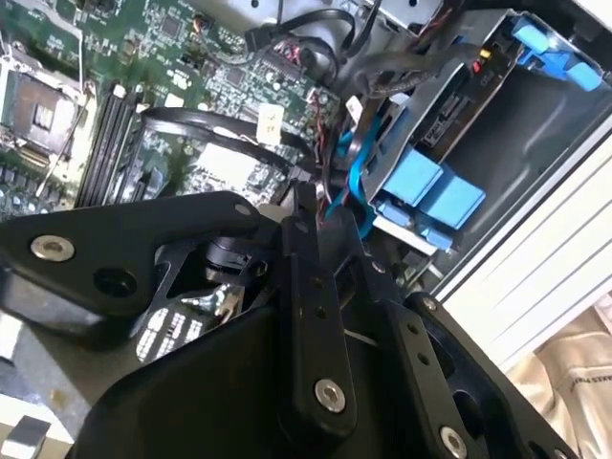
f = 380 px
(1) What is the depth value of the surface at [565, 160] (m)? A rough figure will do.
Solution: 0.19 metres
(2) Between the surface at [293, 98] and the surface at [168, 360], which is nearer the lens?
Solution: The surface at [168, 360]
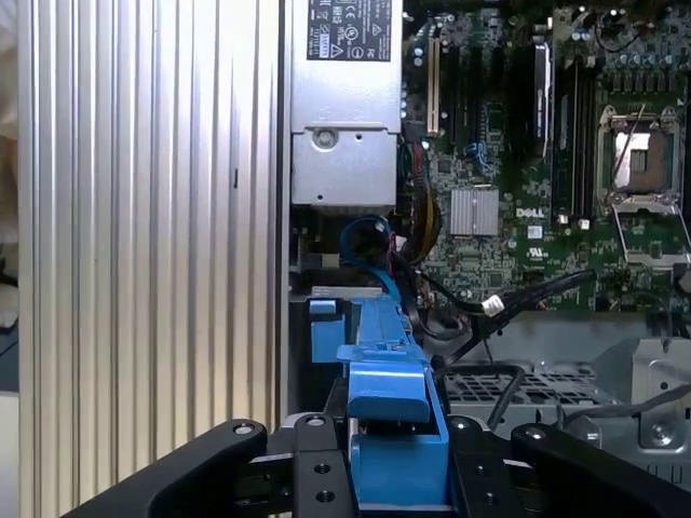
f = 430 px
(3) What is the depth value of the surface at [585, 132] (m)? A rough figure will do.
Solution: 0.38 metres
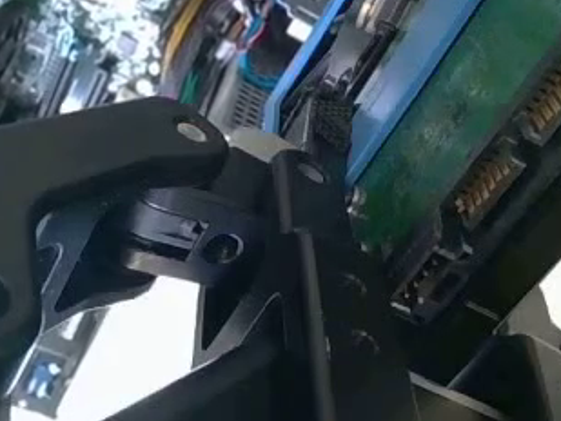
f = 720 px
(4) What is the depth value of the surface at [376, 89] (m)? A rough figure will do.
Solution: 0.14 metres
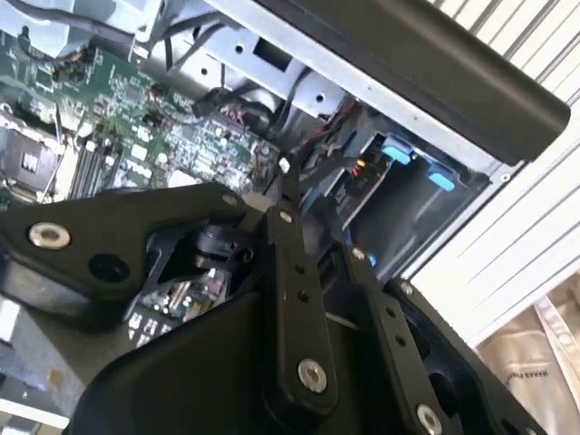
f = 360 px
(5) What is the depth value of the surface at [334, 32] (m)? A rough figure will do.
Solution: 0.16 metres
